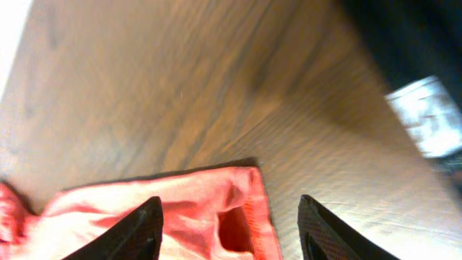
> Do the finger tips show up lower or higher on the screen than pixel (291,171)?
The finger tips are lower in the picture.
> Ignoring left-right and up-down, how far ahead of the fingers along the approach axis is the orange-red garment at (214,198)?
Around 75 mm to go.
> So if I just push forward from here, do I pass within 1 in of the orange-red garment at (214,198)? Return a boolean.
false
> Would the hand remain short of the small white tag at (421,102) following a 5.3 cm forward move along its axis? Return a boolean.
false
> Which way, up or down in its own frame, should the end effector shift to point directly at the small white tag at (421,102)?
Move up.
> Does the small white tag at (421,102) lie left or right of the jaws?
Right, judging by the image.
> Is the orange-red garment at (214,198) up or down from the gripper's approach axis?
The gripper should go down.
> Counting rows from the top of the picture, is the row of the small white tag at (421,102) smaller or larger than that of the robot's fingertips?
The row number is smaller for the small white tag at (421,102).
